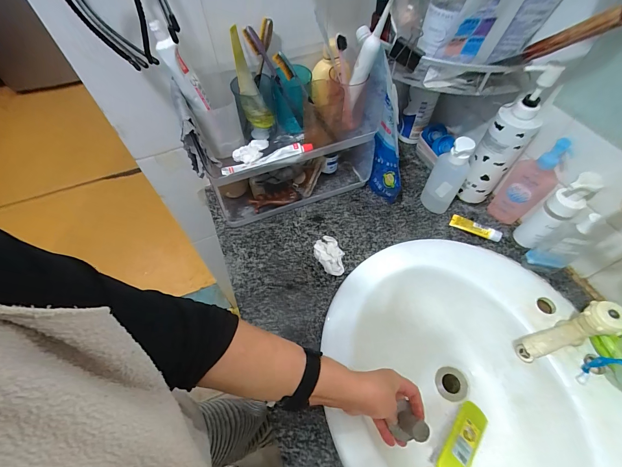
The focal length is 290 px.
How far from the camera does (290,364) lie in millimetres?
348

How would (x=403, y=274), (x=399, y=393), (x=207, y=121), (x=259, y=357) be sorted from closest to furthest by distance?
(x=259, y=357), (x=399, y=393), (x=207, y=121), (x=403, y=274)

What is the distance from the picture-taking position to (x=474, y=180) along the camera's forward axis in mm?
591

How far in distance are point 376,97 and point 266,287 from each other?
409 millimetres

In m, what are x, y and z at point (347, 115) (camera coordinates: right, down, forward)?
(0.071, -0.225, 0.566)

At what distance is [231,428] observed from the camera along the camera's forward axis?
657 mm

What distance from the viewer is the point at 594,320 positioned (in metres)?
0.41

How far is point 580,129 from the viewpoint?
0.47m

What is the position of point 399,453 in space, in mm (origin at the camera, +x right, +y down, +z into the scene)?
(125, 314, 420)

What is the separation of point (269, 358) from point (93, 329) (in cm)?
20.2

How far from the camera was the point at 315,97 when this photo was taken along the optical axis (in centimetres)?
53.4

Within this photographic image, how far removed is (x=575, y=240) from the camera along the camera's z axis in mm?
472

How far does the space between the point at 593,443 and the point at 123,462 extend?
0.58m

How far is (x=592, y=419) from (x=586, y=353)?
3.66 inches

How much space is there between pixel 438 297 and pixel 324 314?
0.23m

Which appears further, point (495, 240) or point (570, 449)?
point (495, 240)

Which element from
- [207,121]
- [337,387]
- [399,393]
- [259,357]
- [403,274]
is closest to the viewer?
[259,357]

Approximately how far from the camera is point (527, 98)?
0.48m

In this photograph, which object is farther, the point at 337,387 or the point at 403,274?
the point at 403,274

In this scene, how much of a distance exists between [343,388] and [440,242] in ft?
1.15

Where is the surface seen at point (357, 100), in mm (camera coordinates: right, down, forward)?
(84, -243, 539)

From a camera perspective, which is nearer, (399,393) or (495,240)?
(399,393)

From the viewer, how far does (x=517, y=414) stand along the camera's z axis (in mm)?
498
